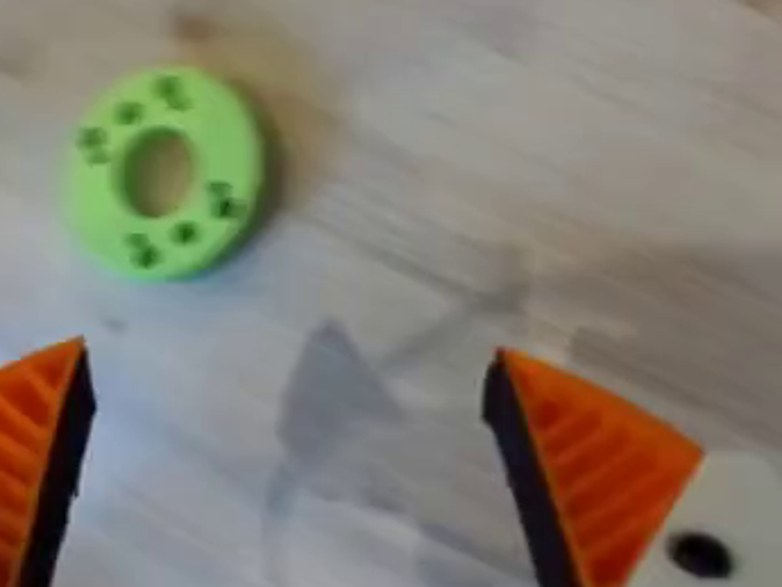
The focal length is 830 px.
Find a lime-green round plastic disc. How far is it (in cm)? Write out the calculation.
Pixel: (171, 100)
Endpoints: (164, 69), (164, 277)
Span in the image = 277 − 69 = 208 px
True span ≈ 8.5 cm
Distance = focal length × true span / span in the image = 830 × 8.5 / 208 = 33.9 cm
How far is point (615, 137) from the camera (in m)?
0.309
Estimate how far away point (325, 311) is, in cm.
34.4
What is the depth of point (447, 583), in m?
0.336
